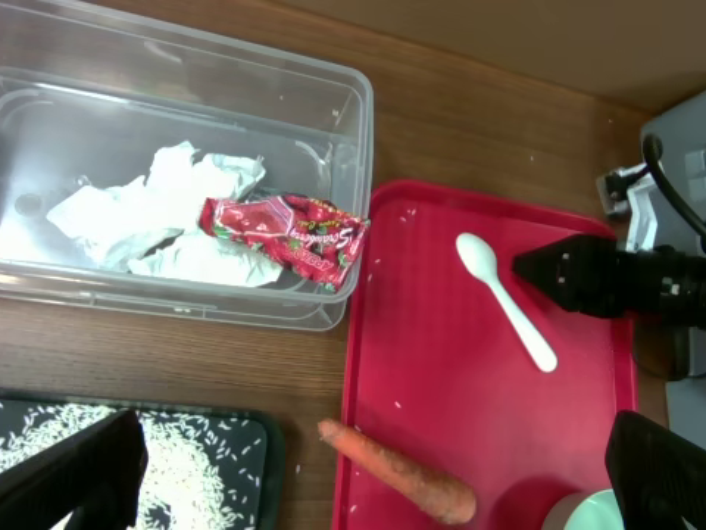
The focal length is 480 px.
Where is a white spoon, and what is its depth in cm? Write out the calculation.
Position in the image: (475, 252)
Edges: (463, 235), (554, 370)
Apparent size = sqrt((554 - 463)^2 + (370 - 235)^2) = 163 px
Physical size: about 16.1 cm
Depth = focal length * physical size / apparent size = 480 * 16.1 / 163 = 47.4 cm
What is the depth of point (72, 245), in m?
0.378
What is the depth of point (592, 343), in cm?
49.1
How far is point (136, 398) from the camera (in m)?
0.368
